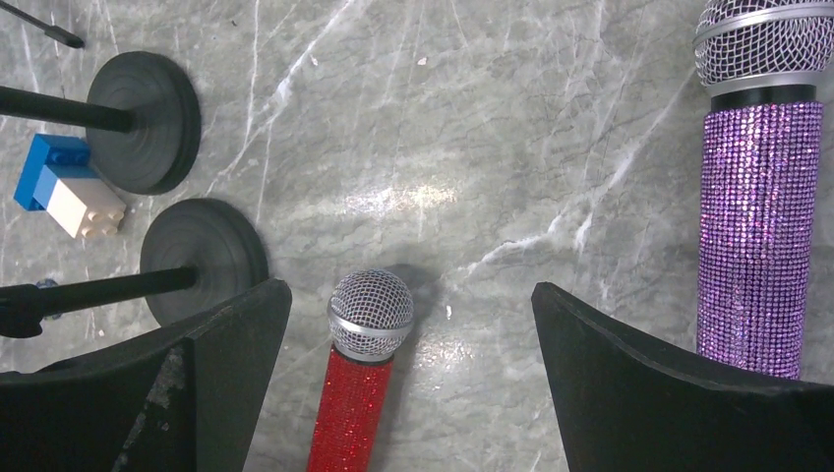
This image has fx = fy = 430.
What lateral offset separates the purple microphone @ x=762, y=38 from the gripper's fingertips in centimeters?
Right by 13.7 cm.

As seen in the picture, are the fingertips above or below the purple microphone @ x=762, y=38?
Below.

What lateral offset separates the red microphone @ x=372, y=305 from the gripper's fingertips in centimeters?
Left by 2.3 cm.

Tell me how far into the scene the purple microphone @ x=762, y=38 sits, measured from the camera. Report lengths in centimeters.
About 16.5 cm.

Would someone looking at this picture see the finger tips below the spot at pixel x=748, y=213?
Yes.

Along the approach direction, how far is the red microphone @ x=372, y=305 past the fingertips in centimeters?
About 3.8 cm.

